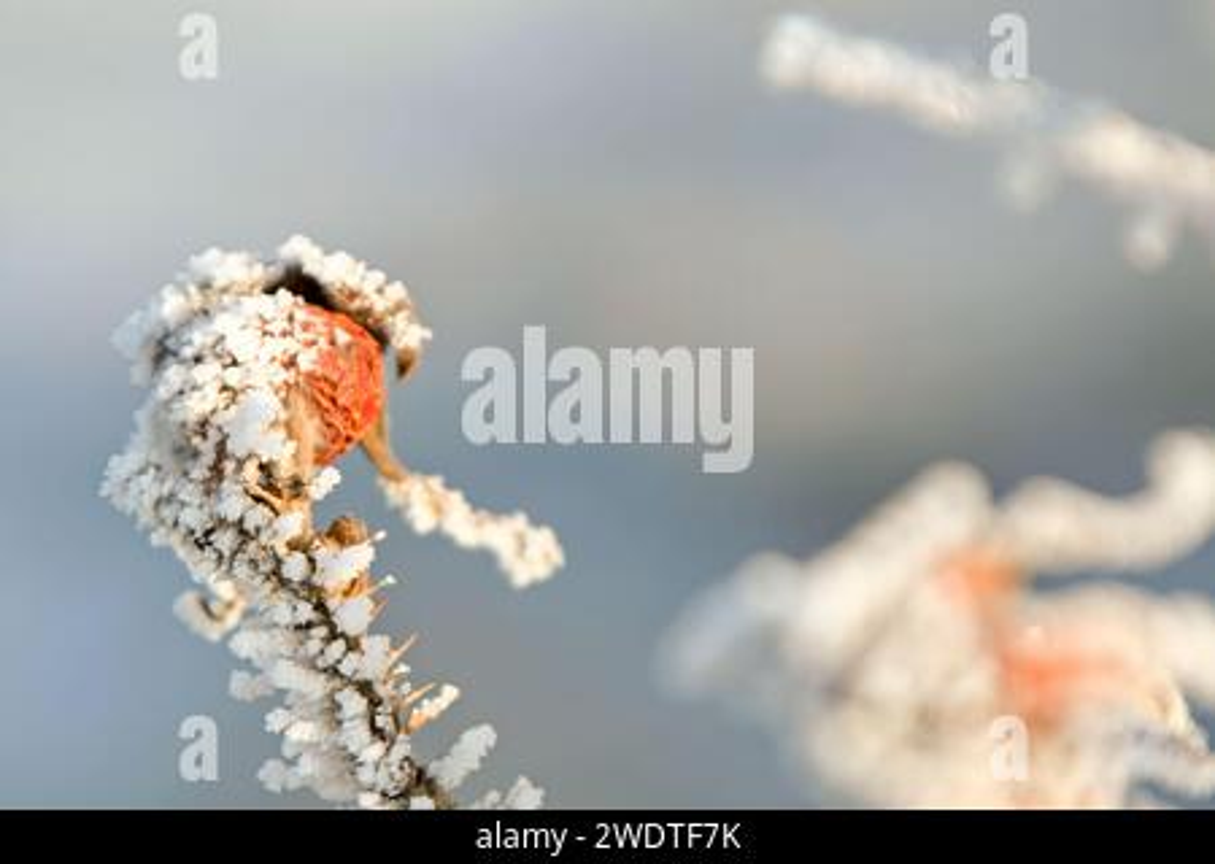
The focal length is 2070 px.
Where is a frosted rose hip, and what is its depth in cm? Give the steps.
Position in the image: (338, 382)
Edge pixels: (336, 314), (344, 452)
Size in the image = sqrt((344 - 336)^2 + (452 - 314)^2) = 138 px
Actual size ≈ 1.2 cm
Distance = focal length * actual size / size in the image = 2070 * 1.2 / 138 = 18.0 cm
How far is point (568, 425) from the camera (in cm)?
23.6
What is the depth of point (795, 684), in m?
0.166
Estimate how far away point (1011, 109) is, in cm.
21.9
